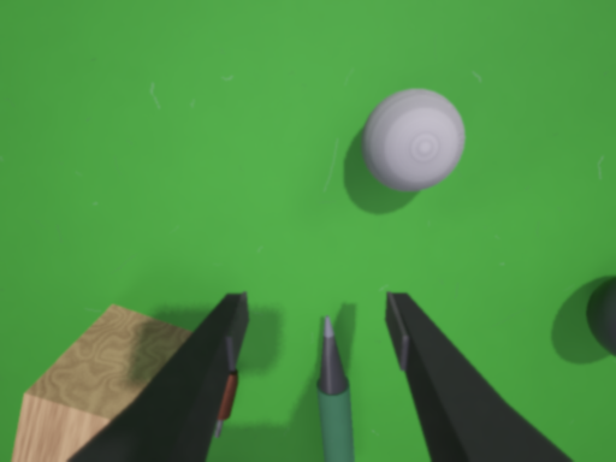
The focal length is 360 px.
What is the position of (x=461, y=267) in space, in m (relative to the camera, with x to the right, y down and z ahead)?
(0.079, 0.019, 0.186)

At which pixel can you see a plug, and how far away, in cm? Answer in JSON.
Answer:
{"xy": [227, 402], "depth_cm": 20.5}

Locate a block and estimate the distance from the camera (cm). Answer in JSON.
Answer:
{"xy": [93, 383], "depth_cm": 15.0}

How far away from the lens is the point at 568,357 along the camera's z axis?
0.204 metres

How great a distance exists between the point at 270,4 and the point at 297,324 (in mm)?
153

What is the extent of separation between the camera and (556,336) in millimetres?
199

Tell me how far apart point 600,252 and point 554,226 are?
0.097 ft

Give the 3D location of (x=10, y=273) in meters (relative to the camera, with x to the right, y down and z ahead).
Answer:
(-0.156, 0.022, 0.190)

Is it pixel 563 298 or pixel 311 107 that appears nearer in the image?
pixel 311 107

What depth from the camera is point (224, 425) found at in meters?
0.224

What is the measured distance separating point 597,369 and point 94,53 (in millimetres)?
304

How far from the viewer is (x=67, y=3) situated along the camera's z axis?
0.148 metres

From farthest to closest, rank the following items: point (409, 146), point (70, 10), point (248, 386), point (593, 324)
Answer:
point (248, 386), point (593, 324), point (70, 10), point (409, 146)

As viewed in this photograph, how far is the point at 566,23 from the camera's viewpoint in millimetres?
149

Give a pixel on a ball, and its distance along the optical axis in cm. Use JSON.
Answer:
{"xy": [413, 140], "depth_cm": 12.7}

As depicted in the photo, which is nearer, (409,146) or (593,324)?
(409,146)

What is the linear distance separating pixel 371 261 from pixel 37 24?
0.180m

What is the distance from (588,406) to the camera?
8.48 inches

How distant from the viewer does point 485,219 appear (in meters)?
0.177

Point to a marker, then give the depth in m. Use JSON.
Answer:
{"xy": [335, 402], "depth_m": 0.193}

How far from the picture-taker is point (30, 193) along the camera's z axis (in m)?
0.176
